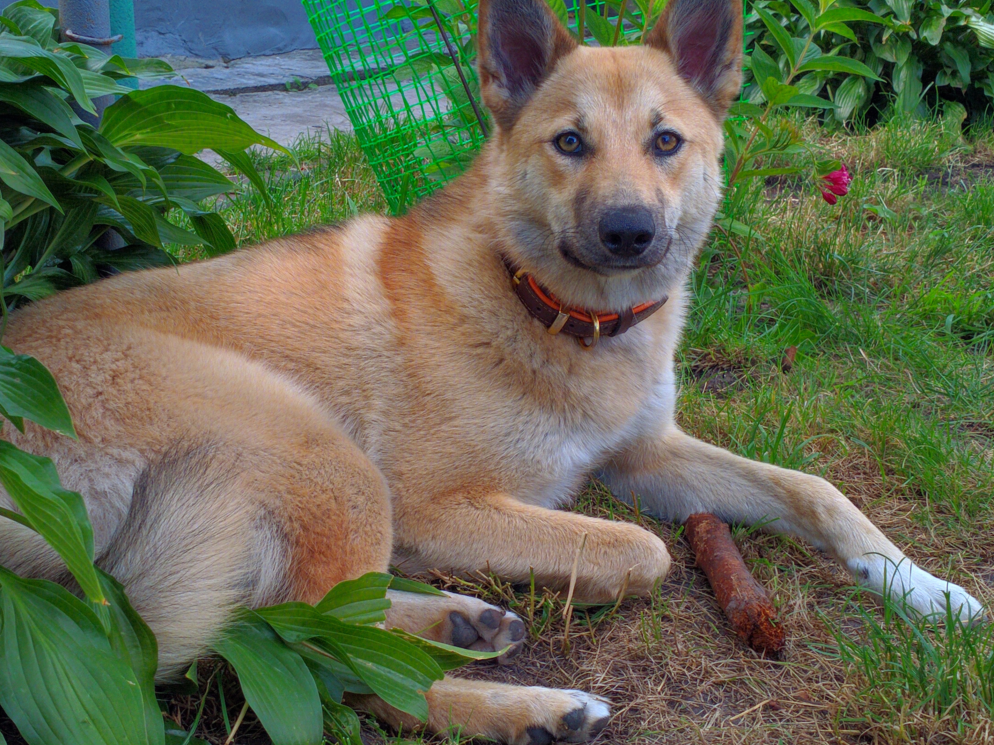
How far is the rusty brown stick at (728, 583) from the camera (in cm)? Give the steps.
Edge pixels: (696, 513), (772, 654)
Physical span ≈ 36.6 cm
Span in the image = √((772 - 696)² + (654 - 513)²) = 160 px
Focal length ≈ 940 px
Distance = focal length × physical span / span in the image = 940 × 36.6 / 160 = 215.0 cm
